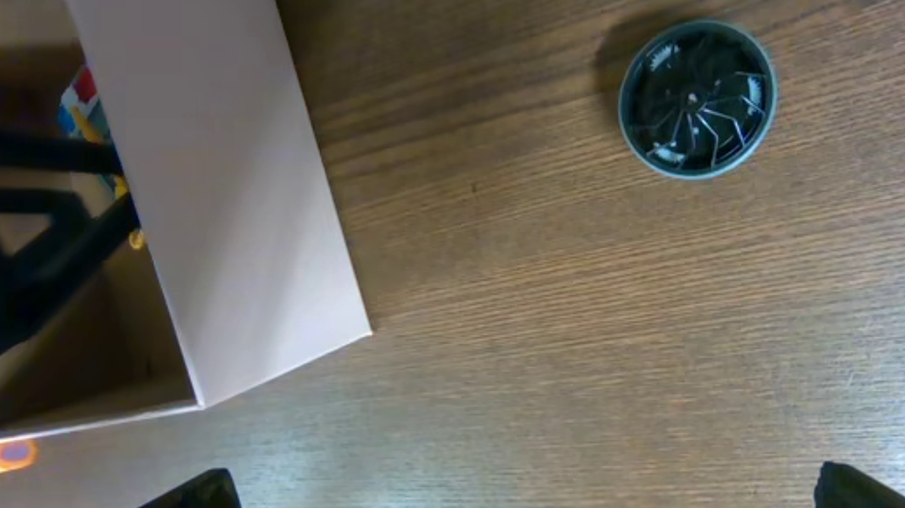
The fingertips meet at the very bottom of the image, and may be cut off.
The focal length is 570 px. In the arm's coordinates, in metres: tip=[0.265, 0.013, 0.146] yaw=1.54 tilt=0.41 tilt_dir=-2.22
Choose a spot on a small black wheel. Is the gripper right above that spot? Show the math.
Small black wheel: at (697, 96)
Spot straight below the gripper: (638, 308)
Offset right in the picture ≈ 0.020 m
Offset up in the picture ≈ 0.081 m
Picture right, in the arm's axes = (cos(yaw), sin(yaw)) = (cos(1.54), sin(1.54)) = (0.031, 1.000)
Picture up, in the arm's axes = (-sin(yaw), cos(yaw)) = (-1.000, 0.031)
Move = offset right × picture right + offset up × picture up = 0.020 × (0.031, 1.000) + 0.081 × (-1.000, 0.031) = (-0.080, 0.023) m
Goal = tip + move = (0.265, 0.013) + (-0.080, 0.023) = (0.185, 0.036) m
Length of the move = √((-0.080)² + 0.023²) = 0.083 m
Lined up (within 0.02 m)? 0.083 ≥ 0.02, so no
